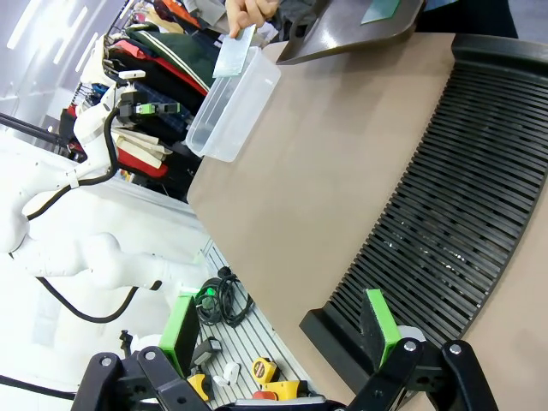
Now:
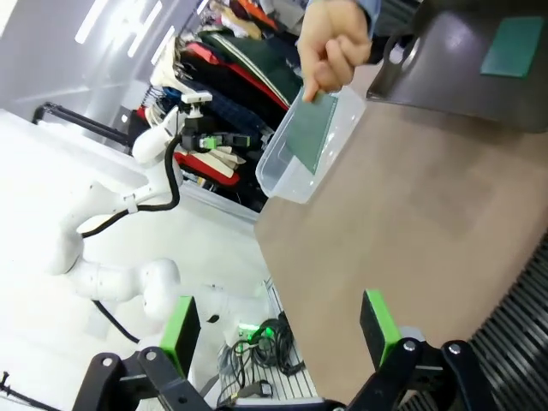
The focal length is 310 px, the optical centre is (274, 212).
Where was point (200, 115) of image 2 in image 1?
[135, 90]
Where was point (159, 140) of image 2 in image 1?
[97, 116]
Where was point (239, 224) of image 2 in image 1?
[170, 214]
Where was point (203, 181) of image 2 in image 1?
[131, 176]
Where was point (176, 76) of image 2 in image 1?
[105, 72]
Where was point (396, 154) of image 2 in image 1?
[307, 104]
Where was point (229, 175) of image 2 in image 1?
[157, 166]
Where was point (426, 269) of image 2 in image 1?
[339, 179]
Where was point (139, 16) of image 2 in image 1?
[67, 19]
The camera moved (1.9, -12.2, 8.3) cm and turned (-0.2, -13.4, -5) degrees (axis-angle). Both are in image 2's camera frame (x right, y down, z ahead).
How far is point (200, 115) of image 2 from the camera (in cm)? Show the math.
Match in image 1: (135, 90)
Lens distortion: too large to triangulate
Depth: about 73.0 cm
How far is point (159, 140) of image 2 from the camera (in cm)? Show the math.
Match in image 1: (97, 116)
Lens distortion: too large to triangulate
Depth: about 74.2 cm
